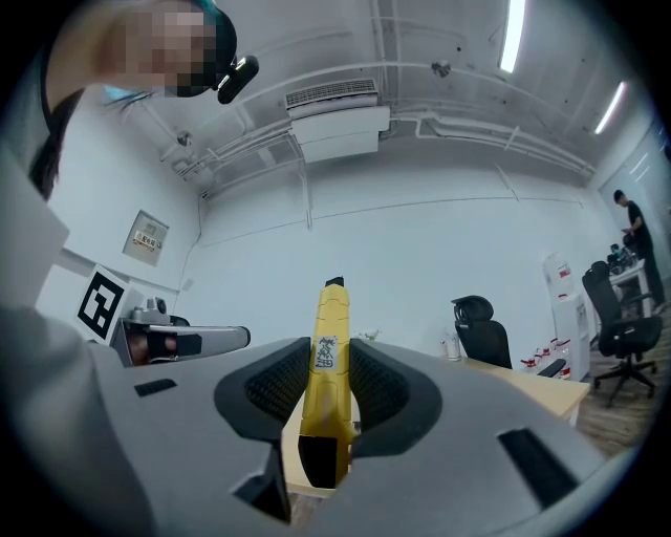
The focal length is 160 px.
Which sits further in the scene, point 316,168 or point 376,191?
point 316,168

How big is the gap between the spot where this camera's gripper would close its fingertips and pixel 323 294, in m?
0.039

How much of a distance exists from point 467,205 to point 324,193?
156.5 cm

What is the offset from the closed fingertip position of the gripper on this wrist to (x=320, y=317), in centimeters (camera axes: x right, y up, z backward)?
(-0.4, 1.1, -1.3)

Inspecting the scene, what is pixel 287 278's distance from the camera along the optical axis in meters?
1.418

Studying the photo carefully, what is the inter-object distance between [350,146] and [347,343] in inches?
76.46

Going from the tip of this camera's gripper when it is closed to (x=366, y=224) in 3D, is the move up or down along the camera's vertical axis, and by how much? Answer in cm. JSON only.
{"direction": "up", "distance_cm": 42.2}

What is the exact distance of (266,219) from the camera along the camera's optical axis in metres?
1.713

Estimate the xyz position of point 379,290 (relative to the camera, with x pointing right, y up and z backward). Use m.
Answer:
(0.361, -0.208, -1.230)

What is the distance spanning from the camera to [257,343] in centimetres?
126.3

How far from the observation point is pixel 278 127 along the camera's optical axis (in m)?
1.410

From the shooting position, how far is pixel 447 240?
1.247m

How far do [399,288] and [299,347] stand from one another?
124.3 centimetres

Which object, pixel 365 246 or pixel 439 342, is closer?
pixel 439 342

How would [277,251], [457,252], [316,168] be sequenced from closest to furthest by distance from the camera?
[457,252] → [277,251] → [316,168]

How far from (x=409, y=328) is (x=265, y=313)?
122.1 centimetres

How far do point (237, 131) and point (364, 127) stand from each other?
5.002 ft

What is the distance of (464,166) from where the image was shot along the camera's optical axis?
1.498 m

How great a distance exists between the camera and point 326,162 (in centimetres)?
191.6

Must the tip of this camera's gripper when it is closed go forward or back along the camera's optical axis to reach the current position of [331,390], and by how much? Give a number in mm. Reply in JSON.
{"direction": "back", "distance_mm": 21}

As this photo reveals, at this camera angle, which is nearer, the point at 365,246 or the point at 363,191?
the point at 365,246

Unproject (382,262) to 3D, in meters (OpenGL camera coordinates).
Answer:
(0.406, 0.011, -1.300)

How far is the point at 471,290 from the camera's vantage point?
1.064 metres

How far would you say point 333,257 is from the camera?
4.602 ft

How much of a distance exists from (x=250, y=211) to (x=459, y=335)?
2.453 m

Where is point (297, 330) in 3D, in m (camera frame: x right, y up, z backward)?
(-0.306, -0.558, -1.242)

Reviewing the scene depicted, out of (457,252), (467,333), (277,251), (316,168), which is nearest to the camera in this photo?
(467,333)
